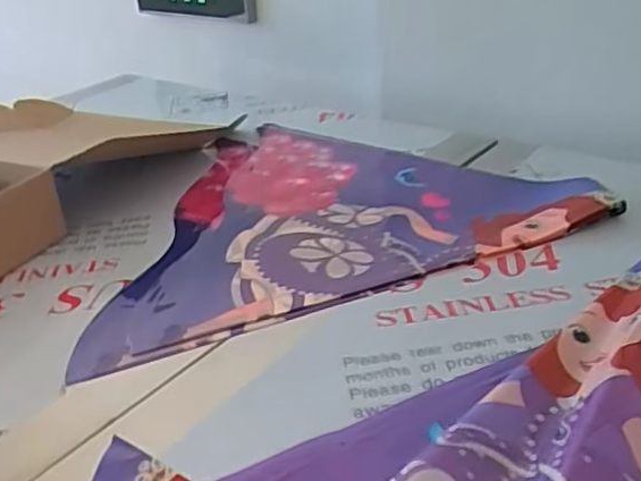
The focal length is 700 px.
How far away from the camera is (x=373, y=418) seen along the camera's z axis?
0.487 m

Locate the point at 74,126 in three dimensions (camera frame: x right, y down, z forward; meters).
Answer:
(-0.370, -0.172, 1.065)

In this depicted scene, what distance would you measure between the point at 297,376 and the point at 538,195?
353 mm

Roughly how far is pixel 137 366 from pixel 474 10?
96.3 cm

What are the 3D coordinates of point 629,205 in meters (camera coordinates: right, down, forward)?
(0.311, -0.035, 0.704)

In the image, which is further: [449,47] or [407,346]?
[449,47]

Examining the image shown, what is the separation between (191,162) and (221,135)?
0.055 m

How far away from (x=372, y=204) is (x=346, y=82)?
2.324ft

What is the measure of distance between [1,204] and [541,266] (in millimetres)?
543

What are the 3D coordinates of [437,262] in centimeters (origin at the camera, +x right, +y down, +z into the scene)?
(11.0, 2.1, 65.9)

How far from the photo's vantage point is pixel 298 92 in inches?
56.95

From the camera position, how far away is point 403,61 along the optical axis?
4.711 ft

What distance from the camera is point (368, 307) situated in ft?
2.003

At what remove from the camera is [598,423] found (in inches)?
16.12

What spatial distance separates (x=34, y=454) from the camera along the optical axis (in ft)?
1.630

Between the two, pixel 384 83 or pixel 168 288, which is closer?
pixel 168 288

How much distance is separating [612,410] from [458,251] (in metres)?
0.269

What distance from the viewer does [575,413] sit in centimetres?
43.5

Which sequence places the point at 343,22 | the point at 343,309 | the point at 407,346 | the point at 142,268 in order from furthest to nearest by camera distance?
1. the point at 343,22
2. the point at 142,268
3. the point at 343,309
4. the point at 407,346

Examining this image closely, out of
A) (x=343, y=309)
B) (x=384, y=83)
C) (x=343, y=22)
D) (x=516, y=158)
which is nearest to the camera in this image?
(x=343, y=309)

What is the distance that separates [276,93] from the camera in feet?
4.832

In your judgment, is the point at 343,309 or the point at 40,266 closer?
the point at 343,309

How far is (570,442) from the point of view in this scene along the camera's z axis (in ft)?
1.334
